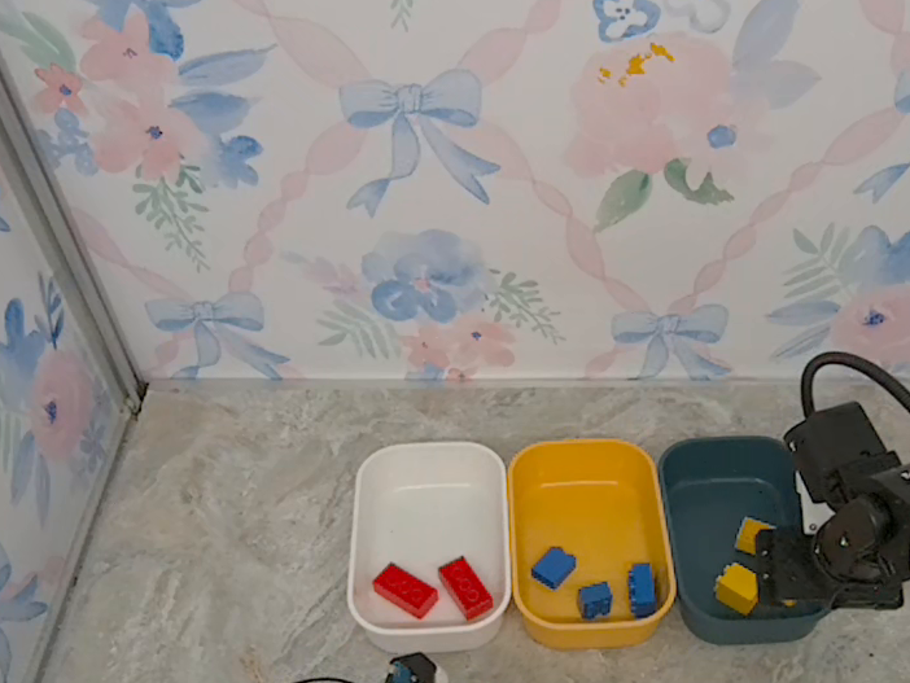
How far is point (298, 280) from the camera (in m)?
1.143
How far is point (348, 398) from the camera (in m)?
1.215
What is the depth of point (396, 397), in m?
1.223
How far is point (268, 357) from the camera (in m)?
1.234
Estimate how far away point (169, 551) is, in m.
1.075
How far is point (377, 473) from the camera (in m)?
1.070
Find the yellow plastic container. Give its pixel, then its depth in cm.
(591, 544), 106.2 cm
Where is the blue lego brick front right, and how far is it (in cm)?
(558, 564), 104.9 cm
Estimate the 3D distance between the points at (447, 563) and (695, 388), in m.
0.422
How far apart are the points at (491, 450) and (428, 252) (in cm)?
24.7
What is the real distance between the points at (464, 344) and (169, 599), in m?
0.463
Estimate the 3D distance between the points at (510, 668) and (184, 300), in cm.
60.0
